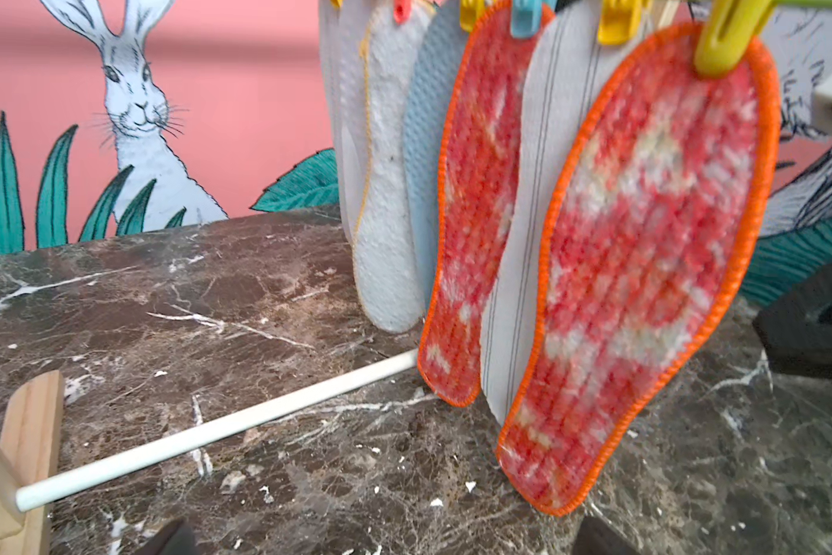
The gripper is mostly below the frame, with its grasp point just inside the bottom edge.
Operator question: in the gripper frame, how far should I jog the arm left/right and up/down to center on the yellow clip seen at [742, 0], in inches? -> Go 4.4 in right and 4.5 in up.
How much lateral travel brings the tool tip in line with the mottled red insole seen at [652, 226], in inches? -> 4.3 in right, more or less.
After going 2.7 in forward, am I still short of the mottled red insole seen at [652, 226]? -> Yes
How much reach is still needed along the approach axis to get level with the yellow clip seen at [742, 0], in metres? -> 0.087 m more.
